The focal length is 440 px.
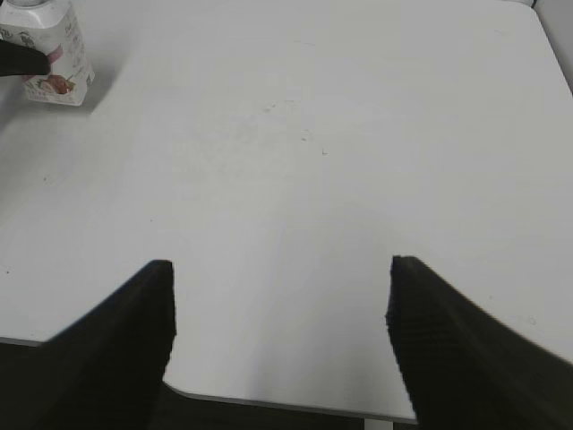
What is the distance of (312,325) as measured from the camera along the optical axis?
0.35 m

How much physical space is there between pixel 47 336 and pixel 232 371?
145 millimetres

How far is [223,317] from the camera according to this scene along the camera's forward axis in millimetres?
353

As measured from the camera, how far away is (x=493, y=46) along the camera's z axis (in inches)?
23.40

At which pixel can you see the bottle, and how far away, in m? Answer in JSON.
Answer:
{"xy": [62, 54], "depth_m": 0.421}

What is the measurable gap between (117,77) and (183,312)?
0.32 meters

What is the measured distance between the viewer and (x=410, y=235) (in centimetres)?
40.7

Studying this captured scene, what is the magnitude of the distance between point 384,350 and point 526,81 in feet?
1.32

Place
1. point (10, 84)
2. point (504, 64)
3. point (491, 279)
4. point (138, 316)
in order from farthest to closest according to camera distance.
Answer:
point (504, 64)
point (10, 84)
point (491, 279)
point (138, 316)

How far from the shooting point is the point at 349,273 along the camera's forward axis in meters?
0.38

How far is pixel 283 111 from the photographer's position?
1.650ft

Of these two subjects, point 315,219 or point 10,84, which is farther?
point 10,84

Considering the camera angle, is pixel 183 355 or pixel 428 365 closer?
pixel 428 365

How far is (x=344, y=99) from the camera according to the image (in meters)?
0.52

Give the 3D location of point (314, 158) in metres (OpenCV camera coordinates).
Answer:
(0.028, -0.042, 0.461)

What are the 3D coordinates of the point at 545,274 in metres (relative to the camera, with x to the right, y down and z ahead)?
(0.225, 0.066, 0.387)

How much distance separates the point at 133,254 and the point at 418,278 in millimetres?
327

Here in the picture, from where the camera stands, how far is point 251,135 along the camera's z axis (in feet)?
1.57
